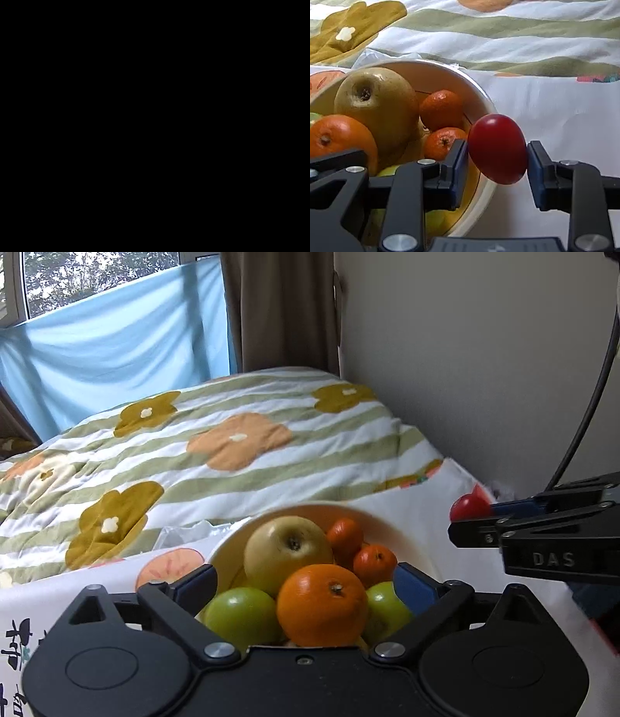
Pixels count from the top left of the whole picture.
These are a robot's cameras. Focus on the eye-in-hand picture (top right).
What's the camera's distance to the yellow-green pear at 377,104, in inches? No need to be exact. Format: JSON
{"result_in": 10}

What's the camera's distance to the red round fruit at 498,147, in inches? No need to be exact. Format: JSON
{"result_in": 5}

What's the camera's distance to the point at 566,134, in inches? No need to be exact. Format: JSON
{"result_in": 10}

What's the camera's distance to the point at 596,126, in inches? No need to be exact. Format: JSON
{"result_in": 10}

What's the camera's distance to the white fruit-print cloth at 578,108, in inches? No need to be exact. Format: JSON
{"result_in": 11}

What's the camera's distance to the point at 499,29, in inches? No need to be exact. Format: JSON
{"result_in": 25}

